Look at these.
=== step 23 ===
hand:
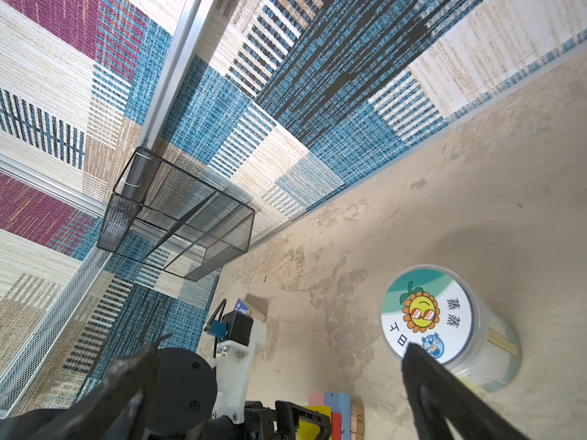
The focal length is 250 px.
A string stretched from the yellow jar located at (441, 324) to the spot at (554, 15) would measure 0.38m.
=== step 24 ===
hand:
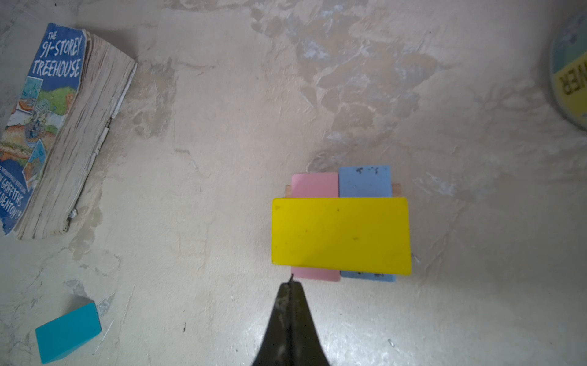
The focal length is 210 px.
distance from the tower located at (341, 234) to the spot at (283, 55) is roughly 0.15m
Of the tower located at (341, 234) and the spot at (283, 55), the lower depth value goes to the tower located at (341, 234).
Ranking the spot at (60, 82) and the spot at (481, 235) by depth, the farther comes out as the spot at (60, 82).
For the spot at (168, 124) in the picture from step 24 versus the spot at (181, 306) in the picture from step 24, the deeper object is the spot at (168, 124) in the picture from step 24.
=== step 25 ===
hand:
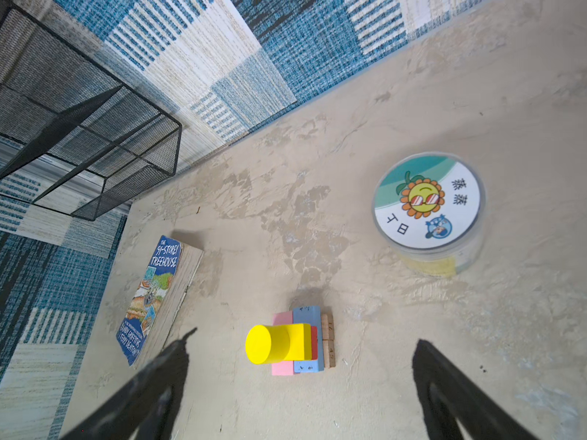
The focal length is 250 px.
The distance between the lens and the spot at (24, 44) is 0.41m.
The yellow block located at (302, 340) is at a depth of 0.24m.
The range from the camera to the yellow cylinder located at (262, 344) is 0.22m.
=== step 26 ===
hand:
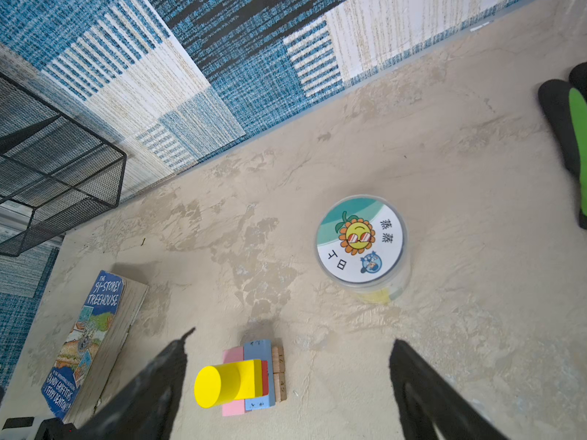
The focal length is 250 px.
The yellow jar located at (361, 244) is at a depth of 0.22m.
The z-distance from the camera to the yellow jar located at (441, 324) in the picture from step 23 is 0.20m.
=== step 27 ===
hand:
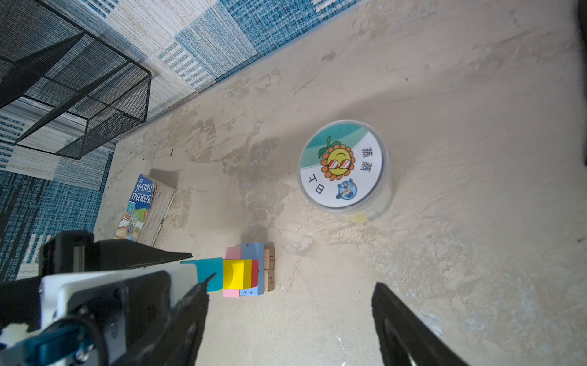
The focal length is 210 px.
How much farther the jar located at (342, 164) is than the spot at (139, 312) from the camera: 0.09m.
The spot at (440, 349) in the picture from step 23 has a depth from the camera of 0.19m.
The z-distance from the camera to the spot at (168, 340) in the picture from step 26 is 0.37m.
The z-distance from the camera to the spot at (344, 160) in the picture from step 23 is 0.52m.
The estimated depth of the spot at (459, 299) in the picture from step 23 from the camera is 0.20m.
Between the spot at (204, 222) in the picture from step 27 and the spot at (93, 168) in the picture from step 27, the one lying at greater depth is the spot at (93, 168) in the picture from step 27.
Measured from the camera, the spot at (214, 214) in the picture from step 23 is 0.71m away.
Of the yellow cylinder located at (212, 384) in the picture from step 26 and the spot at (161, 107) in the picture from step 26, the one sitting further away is the spot at (161, 107) in the picture from step 26.
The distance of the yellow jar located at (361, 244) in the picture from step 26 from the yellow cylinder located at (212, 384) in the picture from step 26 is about 0.18m.
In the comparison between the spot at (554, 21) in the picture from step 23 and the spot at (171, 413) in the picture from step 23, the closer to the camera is the spot at (171, 413) in the picture from step 23.
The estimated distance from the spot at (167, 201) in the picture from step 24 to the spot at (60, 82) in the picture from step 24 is 0.17m.
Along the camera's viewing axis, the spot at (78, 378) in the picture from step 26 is 0.37m out.
